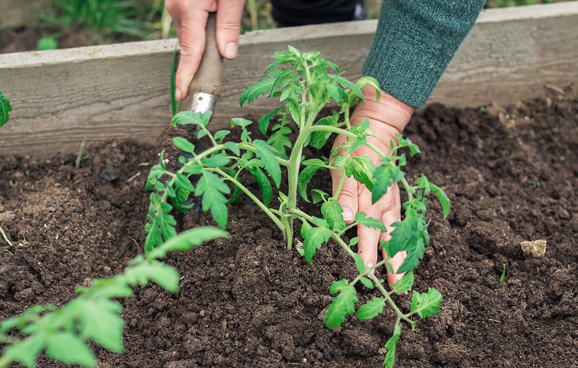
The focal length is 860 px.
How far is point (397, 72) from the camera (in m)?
0.928
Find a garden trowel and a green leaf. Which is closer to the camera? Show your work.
Garden trowel: at (207, 72), depth ≈ 89.6 cm
Green leaf: at (187, 241), depth ≈ 62.0 cm
Comparison: 62.0 < 89.6
Answer: green leaf
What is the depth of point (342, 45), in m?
1.042
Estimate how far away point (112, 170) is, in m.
0.984
